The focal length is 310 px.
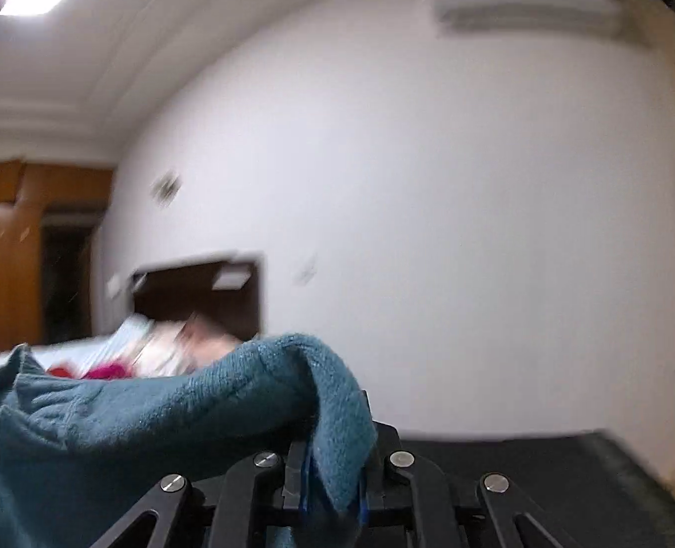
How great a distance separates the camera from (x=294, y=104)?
138.0 centimetres

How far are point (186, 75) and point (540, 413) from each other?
3380mm

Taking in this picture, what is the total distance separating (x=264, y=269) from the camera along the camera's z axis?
4.623 ft

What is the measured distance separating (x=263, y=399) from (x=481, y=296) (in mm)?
960

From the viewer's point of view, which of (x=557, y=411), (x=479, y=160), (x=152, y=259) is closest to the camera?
(x=557, y=411)

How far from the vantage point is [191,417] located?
0.085 m

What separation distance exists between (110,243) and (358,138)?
3.045 meters

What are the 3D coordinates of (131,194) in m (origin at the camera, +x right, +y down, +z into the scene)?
(-1.996, -0.856, 2.457)

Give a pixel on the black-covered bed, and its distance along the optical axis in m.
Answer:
(530, 468), 0.357 m

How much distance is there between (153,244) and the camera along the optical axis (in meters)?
2.069

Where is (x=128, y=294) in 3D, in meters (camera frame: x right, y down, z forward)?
(-1.859, 0.120, 2.270)

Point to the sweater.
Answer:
[132,418]

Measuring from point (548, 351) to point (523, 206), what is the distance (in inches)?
18.35

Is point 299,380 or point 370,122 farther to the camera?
point 370,122

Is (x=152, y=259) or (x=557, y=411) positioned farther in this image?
(x=152, y=259)

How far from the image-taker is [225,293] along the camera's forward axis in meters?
1.508

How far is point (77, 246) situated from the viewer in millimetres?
3032

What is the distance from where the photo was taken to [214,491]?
0.191ft

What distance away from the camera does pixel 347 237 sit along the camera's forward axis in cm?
118.8
